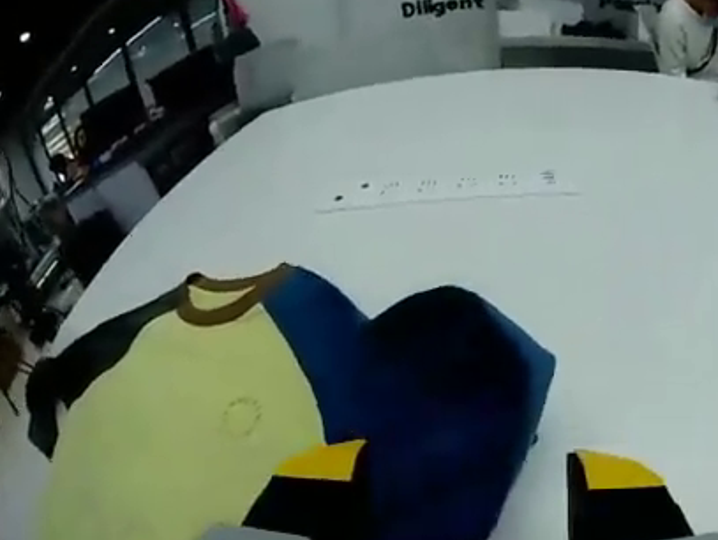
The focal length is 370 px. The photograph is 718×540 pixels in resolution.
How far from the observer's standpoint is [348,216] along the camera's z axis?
382mm

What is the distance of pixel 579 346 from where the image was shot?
0.621 feet

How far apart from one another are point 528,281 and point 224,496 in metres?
0.250

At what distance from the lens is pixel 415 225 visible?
0.334m

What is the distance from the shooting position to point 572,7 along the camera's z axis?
143.4cm

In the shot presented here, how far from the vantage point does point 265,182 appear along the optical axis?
1.766 ft

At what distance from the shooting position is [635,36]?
4.170 feet

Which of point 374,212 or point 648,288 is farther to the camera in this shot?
point 374,212

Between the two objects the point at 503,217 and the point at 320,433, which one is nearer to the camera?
the point at 320,433

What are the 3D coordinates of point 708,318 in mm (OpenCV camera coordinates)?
(223, 32, 161)

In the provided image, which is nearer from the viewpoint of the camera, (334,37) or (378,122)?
(378,122)

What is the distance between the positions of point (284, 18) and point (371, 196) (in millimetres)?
2233

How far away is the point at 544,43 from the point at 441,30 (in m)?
0.835

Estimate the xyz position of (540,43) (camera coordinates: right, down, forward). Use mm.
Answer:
(802, -1137, 1414)

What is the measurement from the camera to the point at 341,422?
0.652 feet

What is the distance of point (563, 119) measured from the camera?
446 mm

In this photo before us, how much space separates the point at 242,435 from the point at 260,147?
0.612 m

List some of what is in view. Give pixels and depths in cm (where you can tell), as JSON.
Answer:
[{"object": "white power strip", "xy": [441, 187], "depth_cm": 37.3}, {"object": "blue sleeve", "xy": [441, 360]}]
